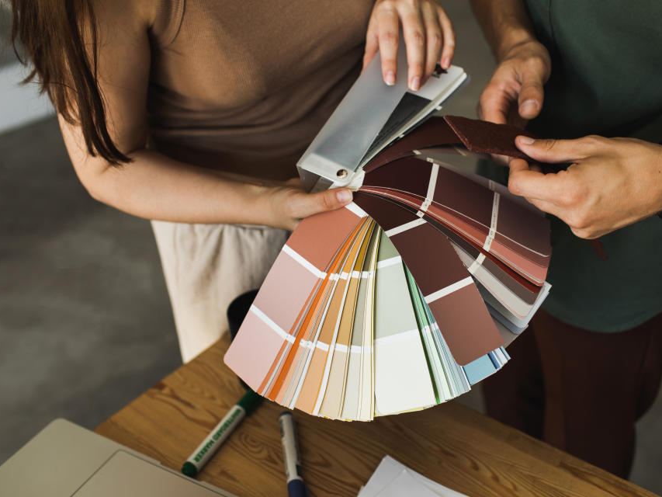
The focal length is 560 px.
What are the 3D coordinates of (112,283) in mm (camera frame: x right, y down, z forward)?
(-939, 149, 2449)

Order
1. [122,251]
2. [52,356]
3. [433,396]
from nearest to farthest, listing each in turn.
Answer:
1. [433,396]
2. [52,356]
3. [122,251]

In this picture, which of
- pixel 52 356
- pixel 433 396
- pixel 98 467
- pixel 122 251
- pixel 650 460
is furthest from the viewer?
pixel 122 251

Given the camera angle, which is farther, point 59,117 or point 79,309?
point 79,309

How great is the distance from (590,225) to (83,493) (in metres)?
0.71

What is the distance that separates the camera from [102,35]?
2.19ft

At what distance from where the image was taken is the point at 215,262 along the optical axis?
100 centimetres

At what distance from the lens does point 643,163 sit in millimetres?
693

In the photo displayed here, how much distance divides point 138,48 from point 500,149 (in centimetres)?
46

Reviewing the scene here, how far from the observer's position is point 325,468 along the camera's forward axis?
0.77 meters

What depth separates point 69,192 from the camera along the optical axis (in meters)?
2.92

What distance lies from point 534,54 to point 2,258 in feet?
8.15

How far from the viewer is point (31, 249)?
261 centimetres

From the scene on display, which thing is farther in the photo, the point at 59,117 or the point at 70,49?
the point at 59,117

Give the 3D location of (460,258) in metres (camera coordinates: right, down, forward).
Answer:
(0.14, 0.01, 0.62)

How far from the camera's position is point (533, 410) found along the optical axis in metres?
1.44

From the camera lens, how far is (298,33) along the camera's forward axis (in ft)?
2.71

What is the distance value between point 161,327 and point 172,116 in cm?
155

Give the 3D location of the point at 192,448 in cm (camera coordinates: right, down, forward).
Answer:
(-20, 28, 80)

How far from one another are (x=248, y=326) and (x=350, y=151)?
0.24 m

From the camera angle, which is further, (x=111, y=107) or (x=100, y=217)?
(x=100, y=217)

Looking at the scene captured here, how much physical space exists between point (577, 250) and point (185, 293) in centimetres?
71

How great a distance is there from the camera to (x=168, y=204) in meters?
0.84
